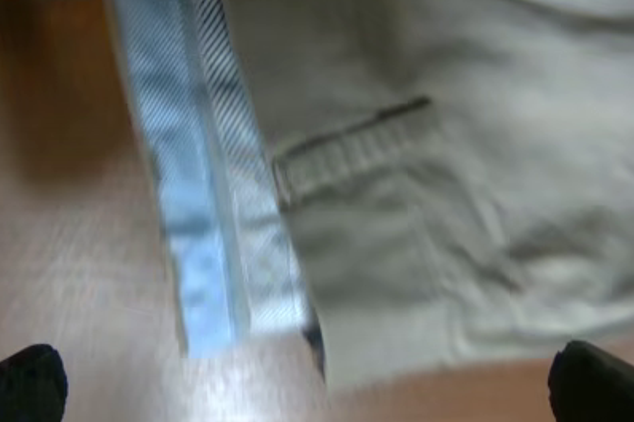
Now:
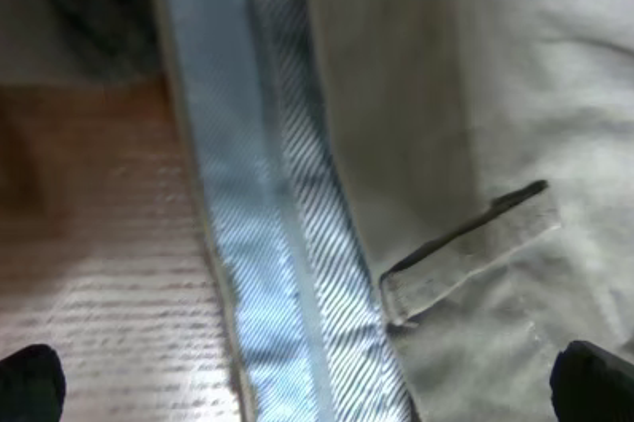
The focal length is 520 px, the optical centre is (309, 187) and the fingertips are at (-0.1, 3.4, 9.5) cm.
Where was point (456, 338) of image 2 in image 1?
[338, 218]
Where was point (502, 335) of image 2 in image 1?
[382, 221]
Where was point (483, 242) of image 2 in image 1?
[367, 142]
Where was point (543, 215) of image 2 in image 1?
[426, 128]
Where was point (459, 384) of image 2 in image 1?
[340, 257]
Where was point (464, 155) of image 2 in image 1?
[351, 68]
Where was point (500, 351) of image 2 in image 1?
[379, 234]
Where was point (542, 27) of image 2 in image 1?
out of view
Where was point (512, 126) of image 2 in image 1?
[396, 48]
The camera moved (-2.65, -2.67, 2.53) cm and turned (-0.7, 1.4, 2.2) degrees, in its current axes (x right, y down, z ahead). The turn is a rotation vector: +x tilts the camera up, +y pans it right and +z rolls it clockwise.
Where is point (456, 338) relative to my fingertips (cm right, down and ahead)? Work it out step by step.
Match in image 1: (338, 218)
Lens distortion: small
Corrected for the turn = (338, 218) rotated by (0.7, -1.4, -2.2) degrees = (326, 211)
Disparity in x = 326 - 456 = -130 px
Pixels from centre = 326 - 309 = 17 px
Depth = (focal length * move right - pixels from centre * move ahead) / disparity = (520 * (-2.65) - 17 * 2.53) / (-130) = (-1378 - 43.01) / (-130) = -1421.01 / (-130) = 10.9 cm
Right of the camera = (x - centre x) * depth / focal length = (456 - 309) * 10.9 / 520 = 3.1 cm
Down from the camera = (y - centre y) * depth / focal length = (338 - 187) * 10.9 / 520 = 3.2 cm
From the fingertips = (right, down, depth) - fingertips = (3.1, 3.2, 10.9) - (-0.1, 3.4, 9.5) = (3.2, -0.2, 1.4) cm
Would closing now pinch that exact spot? maybe
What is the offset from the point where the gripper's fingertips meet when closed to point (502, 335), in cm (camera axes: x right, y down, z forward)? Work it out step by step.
Match in image 1: (382, 221)
Lens distortion: small
Corrected for the turn = (382, 221) rotated by (0.7, -1.4, -2.2) degrees = (370, 212)
Disparity in x = 370 - 502 = -132 px
Pixels from centre = 370 - 309 = 61 px
Depth = (focal length * move right - pixels from centre * move ahead) / disparity = (520 * (-2.65) - 61 * 2.53) / (-132) = (-1378 - 154.33) / (-132) = -1532.33 / (-132) = 11.6 cm
Right of the camera = (x - centre x) * depth / focal length = (502 - 309) * 11.6 / 520 = 4.3 cm
Down from the camera = (y - centre y) * depth / focal length = (335 - 187) * 11.6 / 520 = 3.3 cm
From the fingertips = (right, down, depth) - fingertips = (4.3, 3.3, 11.6) - (-0.1, 3.4, 9.5) = (4.4, -0.1, 2.1) cm
Would closing now pinch that exact spot? no
